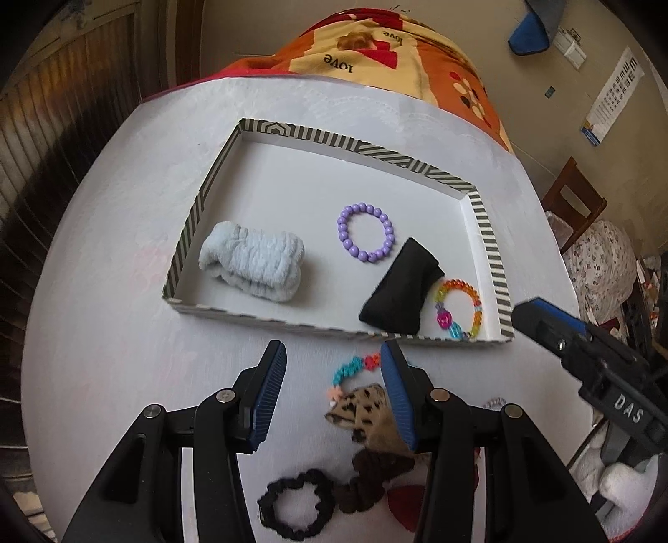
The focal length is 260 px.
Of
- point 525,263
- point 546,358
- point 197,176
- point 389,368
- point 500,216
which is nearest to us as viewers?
point 389,368

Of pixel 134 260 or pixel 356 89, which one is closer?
pixel 134 260

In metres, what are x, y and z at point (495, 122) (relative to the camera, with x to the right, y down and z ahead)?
(0.397, -0.387, 0.447)

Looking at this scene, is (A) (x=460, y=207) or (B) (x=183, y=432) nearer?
(B) (x=183, y=432)

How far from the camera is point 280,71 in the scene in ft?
0.943

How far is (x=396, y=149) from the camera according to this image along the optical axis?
0.319 meters

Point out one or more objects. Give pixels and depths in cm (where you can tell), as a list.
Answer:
- purple bead bracelet (366, 238)
- black scrunchie (294, 510)
- black pouch (401, 288): 20.7 cm
- striped-rim tray (368, 153): 29.3 cm
- orange blanket (376, 54)
- rainbow bead bracelet (459, 309)

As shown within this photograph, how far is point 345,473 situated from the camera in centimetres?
16.4

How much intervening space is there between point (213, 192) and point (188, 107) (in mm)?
187

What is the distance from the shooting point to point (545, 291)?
0.338m

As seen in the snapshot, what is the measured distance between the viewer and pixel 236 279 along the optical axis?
19.0 centimetres

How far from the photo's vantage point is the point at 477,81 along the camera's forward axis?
0.437 metres

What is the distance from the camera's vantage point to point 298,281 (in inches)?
7.59

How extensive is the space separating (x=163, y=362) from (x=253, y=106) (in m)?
0.324

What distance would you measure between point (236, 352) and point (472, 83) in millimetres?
731

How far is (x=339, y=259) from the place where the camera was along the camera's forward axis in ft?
0.799

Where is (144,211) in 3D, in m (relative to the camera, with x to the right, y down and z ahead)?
(-0.199, -0.072, 0.209)

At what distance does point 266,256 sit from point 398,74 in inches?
16.18
